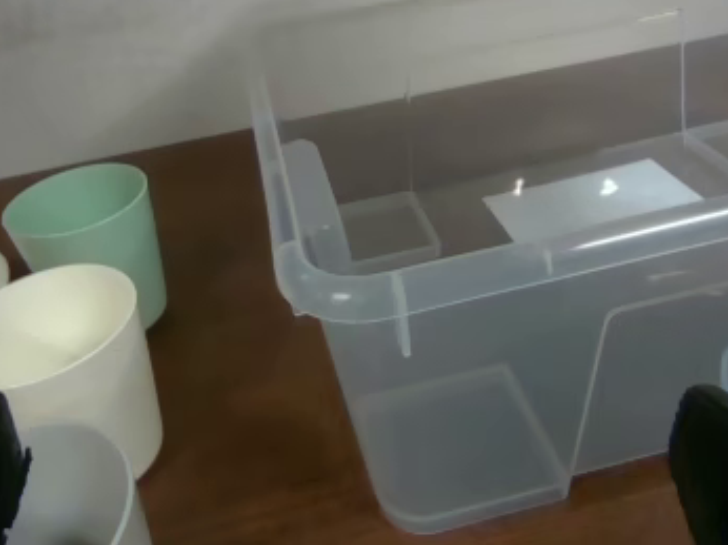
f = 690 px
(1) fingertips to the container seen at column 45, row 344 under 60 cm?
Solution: yes
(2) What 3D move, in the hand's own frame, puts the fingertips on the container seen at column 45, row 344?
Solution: left: 14.3 cm, down: 13.2 cm and forward: 17.9 cm
